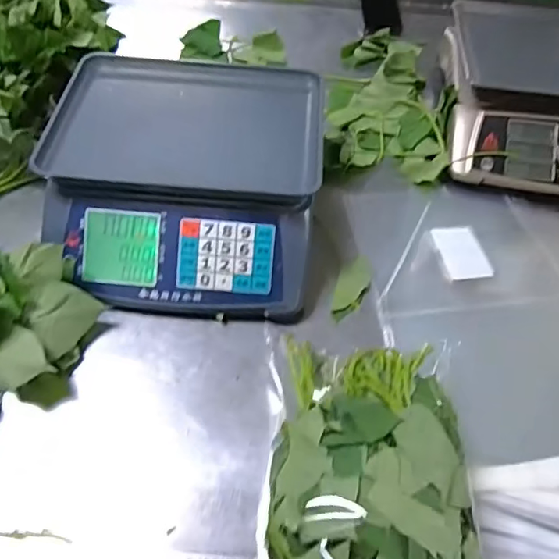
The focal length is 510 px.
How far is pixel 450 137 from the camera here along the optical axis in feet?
2.465

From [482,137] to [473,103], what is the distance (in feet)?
0.186

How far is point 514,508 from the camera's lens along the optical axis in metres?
0.503

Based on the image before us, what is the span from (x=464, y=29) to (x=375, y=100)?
17.2cm

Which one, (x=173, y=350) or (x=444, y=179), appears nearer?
(x=173, y=350)

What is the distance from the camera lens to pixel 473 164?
727 millimetres

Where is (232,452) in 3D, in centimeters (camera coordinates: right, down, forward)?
(-5.0, 18.2, 53.1)

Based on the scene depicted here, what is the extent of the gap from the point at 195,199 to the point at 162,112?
173 millimetres

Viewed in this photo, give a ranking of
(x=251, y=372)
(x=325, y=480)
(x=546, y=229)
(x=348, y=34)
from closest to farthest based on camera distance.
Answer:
(x=325, y=480) → (x=251, y=372) → (x=546, y=229) → (x=348, y=34)

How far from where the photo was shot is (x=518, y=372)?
577 mm

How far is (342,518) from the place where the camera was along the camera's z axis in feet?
1.261

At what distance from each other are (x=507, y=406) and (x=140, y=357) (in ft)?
1.384

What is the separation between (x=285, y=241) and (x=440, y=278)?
0.211 m

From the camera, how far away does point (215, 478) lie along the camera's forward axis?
1.693ft

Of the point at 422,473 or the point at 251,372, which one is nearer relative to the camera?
the point at 422,473

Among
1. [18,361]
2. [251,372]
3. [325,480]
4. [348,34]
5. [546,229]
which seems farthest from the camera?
[348,34]

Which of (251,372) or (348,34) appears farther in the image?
(348,34)

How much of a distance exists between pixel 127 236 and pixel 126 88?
212 mm

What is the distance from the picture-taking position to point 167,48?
0.943 m

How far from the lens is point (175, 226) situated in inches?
23.17

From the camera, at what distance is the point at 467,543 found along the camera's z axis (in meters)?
0.398

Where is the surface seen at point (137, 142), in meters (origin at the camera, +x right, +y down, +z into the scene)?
(-0.188, -0.181, 0.667)

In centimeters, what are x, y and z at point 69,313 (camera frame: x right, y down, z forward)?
(-23.7, 3.8, 56.9)
